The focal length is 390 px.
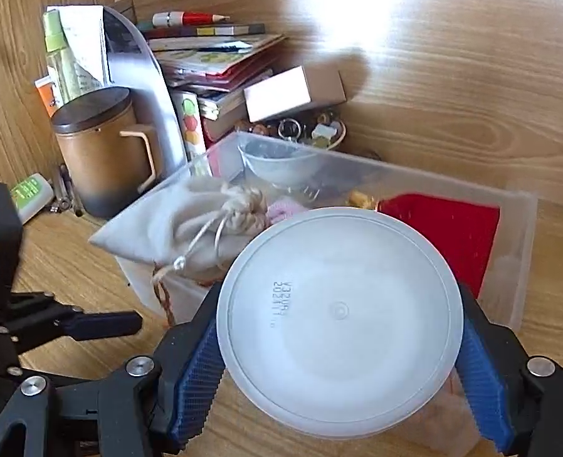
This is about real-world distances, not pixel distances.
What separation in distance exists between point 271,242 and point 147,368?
4.9cm

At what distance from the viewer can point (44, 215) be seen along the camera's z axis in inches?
16.10

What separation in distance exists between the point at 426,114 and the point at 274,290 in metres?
0.310

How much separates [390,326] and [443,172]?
1.054 ft

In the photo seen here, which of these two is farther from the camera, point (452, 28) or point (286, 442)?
point (452, 28)

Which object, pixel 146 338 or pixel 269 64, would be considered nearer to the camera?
pixel 146 338

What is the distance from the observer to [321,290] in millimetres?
100

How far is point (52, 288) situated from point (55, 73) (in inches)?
8.81

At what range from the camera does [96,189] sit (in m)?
0.362

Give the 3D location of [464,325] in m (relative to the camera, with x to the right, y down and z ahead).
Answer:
(0.046, 0.026, 0.090)

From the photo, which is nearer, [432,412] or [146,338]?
[432,412]

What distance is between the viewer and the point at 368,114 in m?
0.380

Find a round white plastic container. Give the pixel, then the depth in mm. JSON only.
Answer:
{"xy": [341, 321], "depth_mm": 95}

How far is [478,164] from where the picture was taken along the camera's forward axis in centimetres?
34.5

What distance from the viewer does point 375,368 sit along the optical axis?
89mm

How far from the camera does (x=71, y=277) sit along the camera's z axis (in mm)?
325

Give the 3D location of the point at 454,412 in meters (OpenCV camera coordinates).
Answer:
(0.068, 0.078, 0.135)

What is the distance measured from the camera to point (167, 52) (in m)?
0.354
